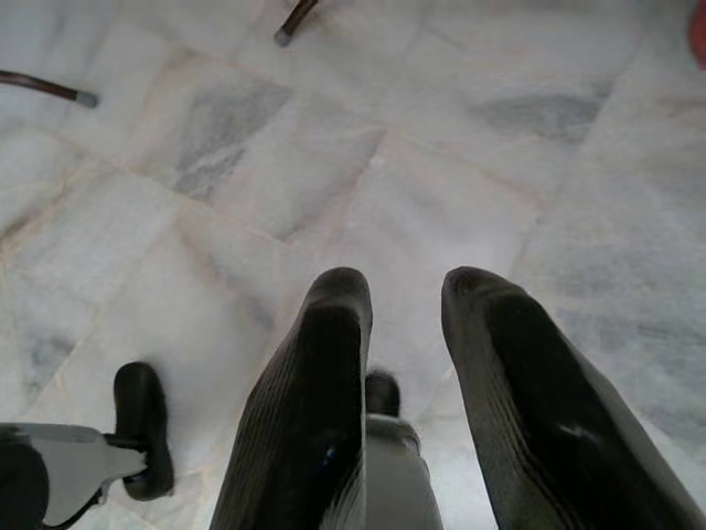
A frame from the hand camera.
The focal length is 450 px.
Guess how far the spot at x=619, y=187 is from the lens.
It's about 0.665 meters away.

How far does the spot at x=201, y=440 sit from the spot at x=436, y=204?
It comes to 0.500 meters.

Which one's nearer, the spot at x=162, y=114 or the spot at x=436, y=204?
That's the spot at x=436, y=204.

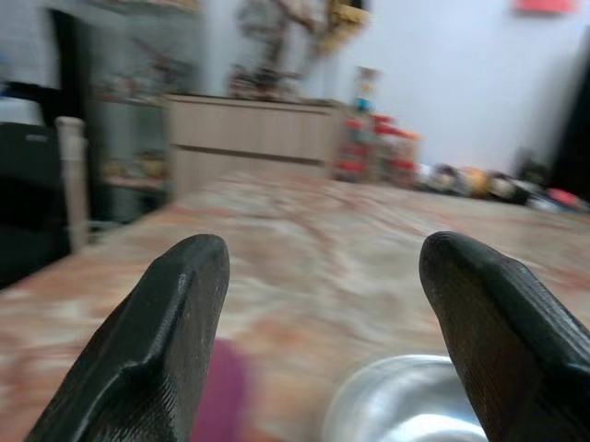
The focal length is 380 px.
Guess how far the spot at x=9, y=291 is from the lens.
It's about 0.355 meters away.

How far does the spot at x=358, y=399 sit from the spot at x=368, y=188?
It comes to 0.736 meters.

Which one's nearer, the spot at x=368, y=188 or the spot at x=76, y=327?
That's the spot at x=76, y=327.

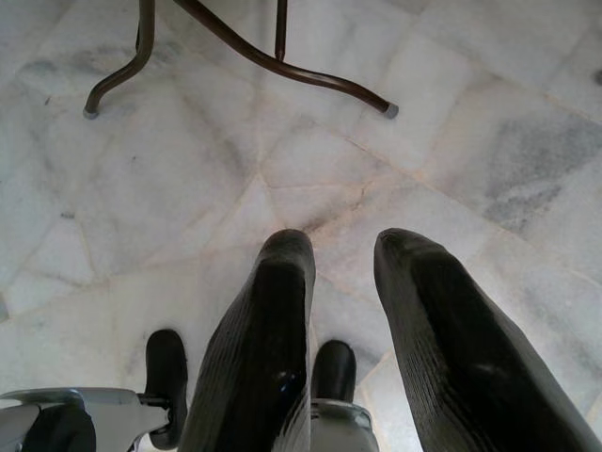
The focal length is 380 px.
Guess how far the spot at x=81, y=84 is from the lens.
It's about 0.865 meters away.

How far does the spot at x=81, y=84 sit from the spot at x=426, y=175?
It comes to 0.786 meters.

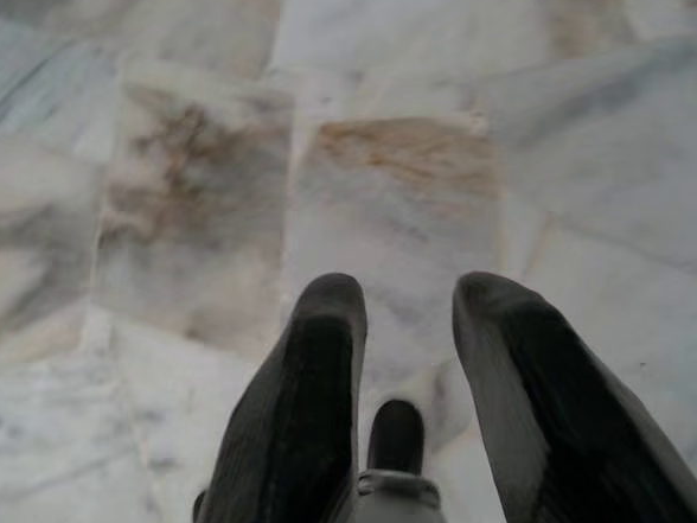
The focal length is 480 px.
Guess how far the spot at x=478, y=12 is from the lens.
It's about 0.838 meters away.

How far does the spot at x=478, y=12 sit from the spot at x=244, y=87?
It comes to 0.430 meters.

